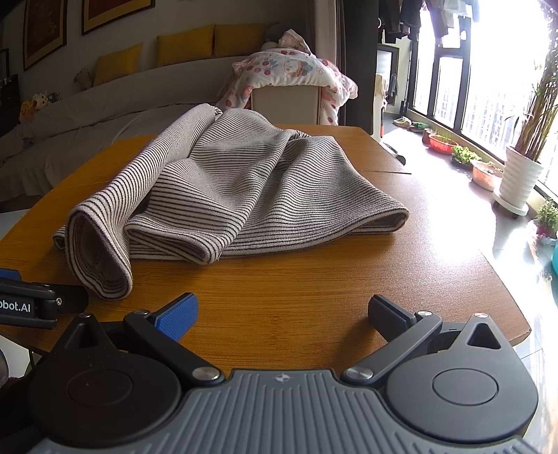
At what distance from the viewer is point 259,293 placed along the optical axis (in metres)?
0.167

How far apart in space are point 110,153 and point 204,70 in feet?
3.884

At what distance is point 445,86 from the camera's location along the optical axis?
2374mm

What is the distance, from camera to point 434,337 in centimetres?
7.8

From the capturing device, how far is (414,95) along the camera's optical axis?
3.172 meters

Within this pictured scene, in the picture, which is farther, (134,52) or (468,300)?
(134,52)

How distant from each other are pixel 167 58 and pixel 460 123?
2.921 m

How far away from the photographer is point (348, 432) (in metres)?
0.037

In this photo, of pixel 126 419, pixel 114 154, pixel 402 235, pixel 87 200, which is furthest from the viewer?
pixel 114 154

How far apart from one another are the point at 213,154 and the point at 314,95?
661mm

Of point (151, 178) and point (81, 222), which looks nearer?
point (81, 222)

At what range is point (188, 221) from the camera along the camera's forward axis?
180 millimetres

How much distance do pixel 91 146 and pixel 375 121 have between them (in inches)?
66.73

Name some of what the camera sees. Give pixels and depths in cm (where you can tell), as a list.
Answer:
- tall grassy plant [537,104]
- white ribbed pot [519,182]
- red dish [441,143]: 215.7 cm
- floral quilt [293,68]: 72.3 cm

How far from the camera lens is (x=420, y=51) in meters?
2.665

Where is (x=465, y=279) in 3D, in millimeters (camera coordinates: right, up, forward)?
(150, -35, 172)

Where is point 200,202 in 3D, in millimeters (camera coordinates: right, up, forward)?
(-60, 25, 182)

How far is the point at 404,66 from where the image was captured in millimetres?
3077
